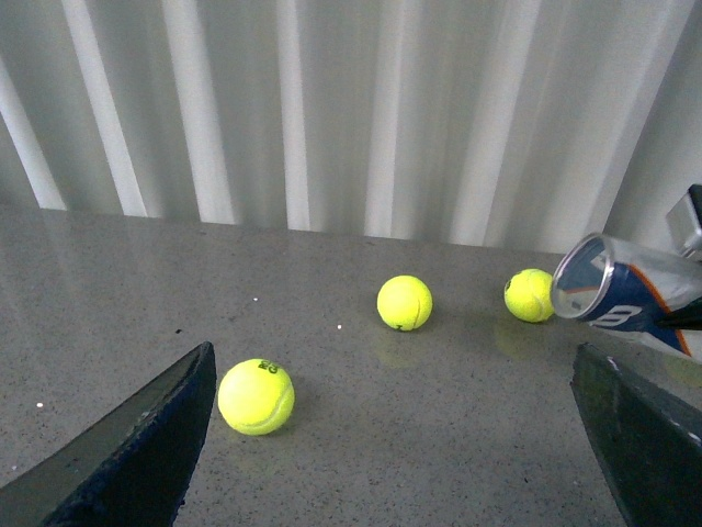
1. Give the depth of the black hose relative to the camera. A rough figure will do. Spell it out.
not in frame
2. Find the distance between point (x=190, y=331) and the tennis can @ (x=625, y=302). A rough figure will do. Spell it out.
seventeen inches
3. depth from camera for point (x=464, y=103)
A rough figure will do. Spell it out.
twenty-five inches
